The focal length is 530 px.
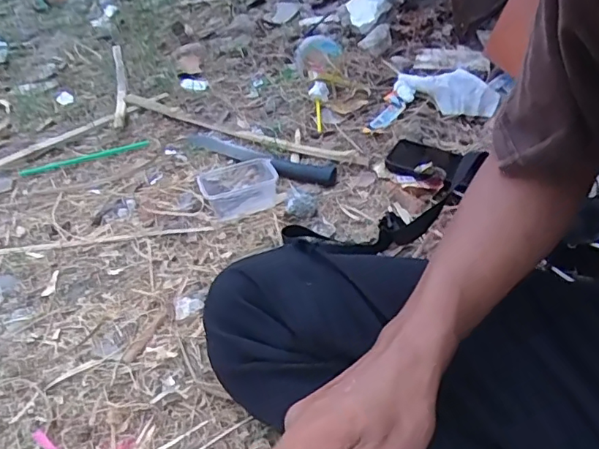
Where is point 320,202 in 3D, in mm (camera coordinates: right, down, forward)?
(29, -31, 733)

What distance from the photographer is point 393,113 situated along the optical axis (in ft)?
2.998

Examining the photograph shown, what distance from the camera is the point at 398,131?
84.7cm

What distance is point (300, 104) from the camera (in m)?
0.953

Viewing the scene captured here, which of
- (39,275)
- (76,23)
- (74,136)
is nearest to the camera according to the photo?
(39,275)

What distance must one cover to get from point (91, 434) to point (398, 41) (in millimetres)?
967

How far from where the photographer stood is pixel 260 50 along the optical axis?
3.839ft

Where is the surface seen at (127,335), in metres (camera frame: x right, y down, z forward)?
(-0.187, 0.120, 0.569)

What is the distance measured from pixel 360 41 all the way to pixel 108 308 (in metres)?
0.813

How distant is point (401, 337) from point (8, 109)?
1.048 meters

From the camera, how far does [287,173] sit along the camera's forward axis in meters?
0.779

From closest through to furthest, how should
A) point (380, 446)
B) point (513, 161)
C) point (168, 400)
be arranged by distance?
point (380, 446), point (513, 161), point (168, 400)

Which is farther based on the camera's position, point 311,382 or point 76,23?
point 76,23

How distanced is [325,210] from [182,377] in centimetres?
30.8

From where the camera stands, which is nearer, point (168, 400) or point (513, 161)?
point (513, 161)

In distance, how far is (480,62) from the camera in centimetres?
104.8

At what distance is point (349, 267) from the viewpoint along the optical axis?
0.450 m

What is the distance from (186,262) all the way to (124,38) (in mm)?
875

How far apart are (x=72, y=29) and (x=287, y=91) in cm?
79.5

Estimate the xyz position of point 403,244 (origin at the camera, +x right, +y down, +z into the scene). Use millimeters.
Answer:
(126, 25, 646)

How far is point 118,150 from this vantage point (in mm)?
884

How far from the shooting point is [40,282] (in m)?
0.649
